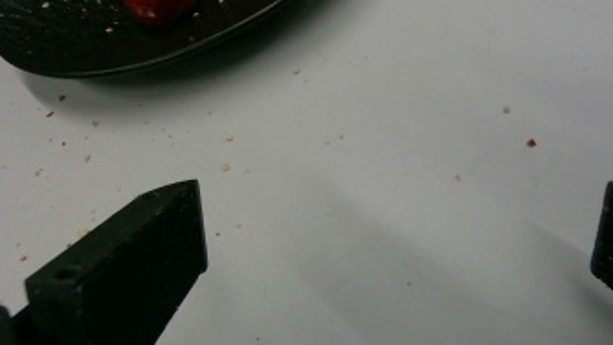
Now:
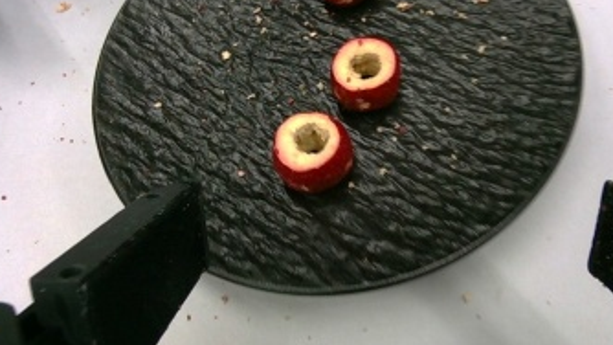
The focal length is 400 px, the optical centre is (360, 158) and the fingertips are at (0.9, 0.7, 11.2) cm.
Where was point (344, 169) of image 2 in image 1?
out of view
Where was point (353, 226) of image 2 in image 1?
[192, 32]
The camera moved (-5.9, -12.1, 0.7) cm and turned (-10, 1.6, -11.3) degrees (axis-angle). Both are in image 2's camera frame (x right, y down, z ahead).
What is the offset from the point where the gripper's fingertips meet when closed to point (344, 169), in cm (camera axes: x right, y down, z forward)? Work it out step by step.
Same point in image 1: out of view, so can't triangulate
Depth ≈ 15.0 cm
Right of the camera = (x − centre x) × depth ÷ focal length = (344 − 360) × 15.0 ÷ 400 = -0.6 cm
Down from the camera = (y − centre y) × depth ÷ focal length = (169 − 158) × 15.0 ÷ 400 = 0.4 cm
Offset = (right, down, depth) − fingertips = (-0.6, 0.4, 15.0) − (0.9, 0.7, 11.2) = (-1.5, -0.3, 3.8) cm
Between the fingers? no
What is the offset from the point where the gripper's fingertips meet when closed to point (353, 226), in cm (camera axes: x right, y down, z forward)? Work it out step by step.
Same point in image 1: (192, 32)
Lens distortion: small
Corrected for the turn = (192, 32) rotated by (10, -1.6, 11.3) degrees = (202, -88)
Disparity in y = -88 − 226 = -314 px
Pixels from centre = -88 − 158 = -246 px
Depth = (focal length × move down − pixels from centre × move ahead) ÷ disparity = (400 × (-12.1) − (-246) × 0.7) ÷ (-314) = (-4840 − (-172.2)) ÷ (-314) = -4667.8 ÷ (-314) = 14.9 cm
Right of the camera = (x − centre x) × depth ÷ focal length = (353 − 360) × 14.9 ÷ 400 = -0.3 cm
Down from the camera = (y − centre y) × depth ÷ focal length = (226 − 158) × 14.9 ÷ 400 = 2.5 cm
Offset = (right, down, depth) − fingertips = (-0.3, 2.5, 14.9) − (0.9, 0.7, 11.2) = (-1.2, 1.8, 3.7) cm
Between the fingers? no
